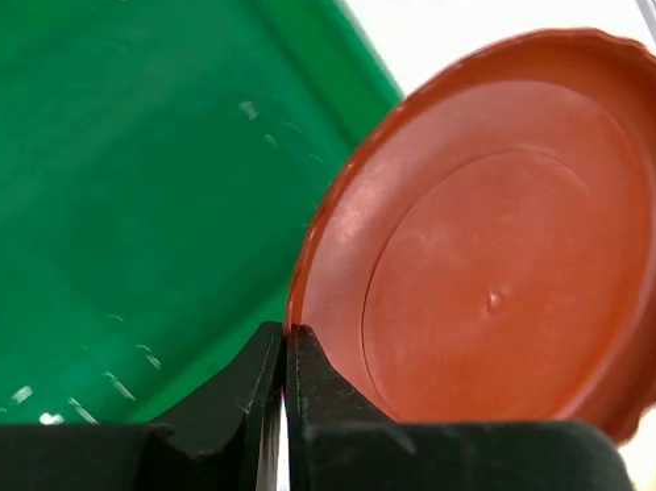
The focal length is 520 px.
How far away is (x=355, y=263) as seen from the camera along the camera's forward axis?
149mm

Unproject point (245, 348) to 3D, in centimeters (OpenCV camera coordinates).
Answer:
(-1.9, 2.4, 11.7)

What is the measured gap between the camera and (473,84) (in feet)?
0.490

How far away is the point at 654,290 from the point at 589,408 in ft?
0.182

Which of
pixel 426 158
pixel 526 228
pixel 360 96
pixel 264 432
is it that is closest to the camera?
pixel 264 432

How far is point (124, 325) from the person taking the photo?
1.023 ft

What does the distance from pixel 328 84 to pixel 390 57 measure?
0.193 feet

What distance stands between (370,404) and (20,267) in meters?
0.281

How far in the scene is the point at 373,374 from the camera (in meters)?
0.157

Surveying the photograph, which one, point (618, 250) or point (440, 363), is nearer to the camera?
point (440, 363)

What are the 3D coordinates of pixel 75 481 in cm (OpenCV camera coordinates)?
(-1.5, 1.4, 3.0)

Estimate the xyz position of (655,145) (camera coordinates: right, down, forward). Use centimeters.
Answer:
(11.9, -3.6, 19.4)

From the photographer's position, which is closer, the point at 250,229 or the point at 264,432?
the point at 264,432

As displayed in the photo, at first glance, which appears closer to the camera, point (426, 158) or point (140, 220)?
point (426, 158)

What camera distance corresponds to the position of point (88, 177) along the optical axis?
11.97 inches

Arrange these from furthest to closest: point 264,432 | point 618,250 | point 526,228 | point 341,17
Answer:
point 341,17
point 618,250
point 526,228
point 264,432

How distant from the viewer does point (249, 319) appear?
0.335m

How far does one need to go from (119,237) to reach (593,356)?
260mm

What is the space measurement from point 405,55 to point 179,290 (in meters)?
0.223

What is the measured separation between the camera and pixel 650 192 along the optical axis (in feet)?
0.664

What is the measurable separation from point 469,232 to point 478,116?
35mm

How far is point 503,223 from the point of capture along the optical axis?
0.560 feet

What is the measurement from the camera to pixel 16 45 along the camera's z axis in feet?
0.944
